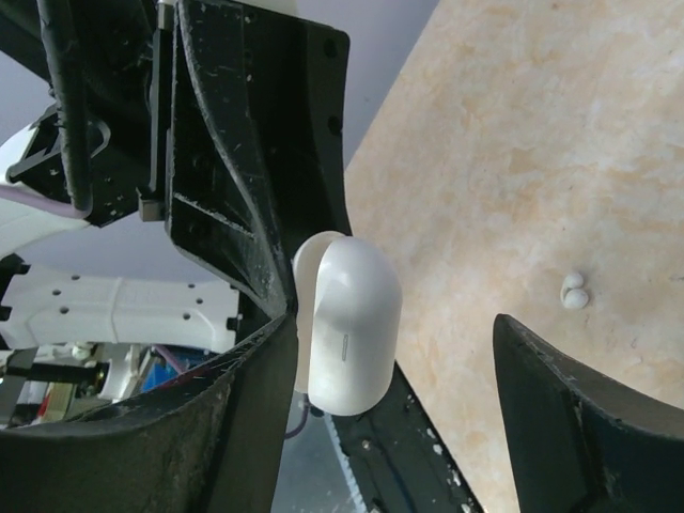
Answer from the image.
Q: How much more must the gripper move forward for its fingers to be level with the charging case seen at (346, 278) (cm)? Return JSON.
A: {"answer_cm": 1.3}
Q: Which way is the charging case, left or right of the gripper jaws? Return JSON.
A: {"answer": "left"}
